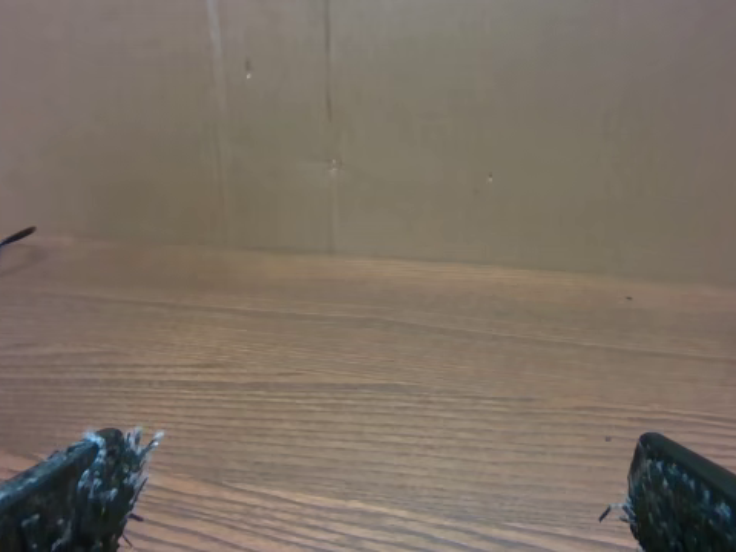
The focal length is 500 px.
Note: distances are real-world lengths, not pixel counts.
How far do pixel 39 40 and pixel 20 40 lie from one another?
26 millimetres

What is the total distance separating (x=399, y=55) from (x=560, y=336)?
1.154 feet

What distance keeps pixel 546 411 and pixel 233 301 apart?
339 millimetres

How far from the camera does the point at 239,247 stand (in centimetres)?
68.8

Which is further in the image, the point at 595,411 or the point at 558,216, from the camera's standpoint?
the point at 558,216

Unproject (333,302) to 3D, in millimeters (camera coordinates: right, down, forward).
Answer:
(-36, 29, 543)

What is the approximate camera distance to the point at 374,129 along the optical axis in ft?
1.946

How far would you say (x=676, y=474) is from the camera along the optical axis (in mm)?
79

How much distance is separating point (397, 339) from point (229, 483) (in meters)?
0.207

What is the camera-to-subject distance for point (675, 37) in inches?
19.48

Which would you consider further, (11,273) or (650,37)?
(11,273)

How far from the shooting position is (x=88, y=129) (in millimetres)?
665

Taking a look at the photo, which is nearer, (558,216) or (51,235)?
(558,216)

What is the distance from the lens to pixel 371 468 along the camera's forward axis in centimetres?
33.4

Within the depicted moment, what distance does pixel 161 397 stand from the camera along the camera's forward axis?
0.404 metres

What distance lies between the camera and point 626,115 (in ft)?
1.748

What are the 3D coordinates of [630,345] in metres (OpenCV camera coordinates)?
(0.252, 0.067, 0.463)
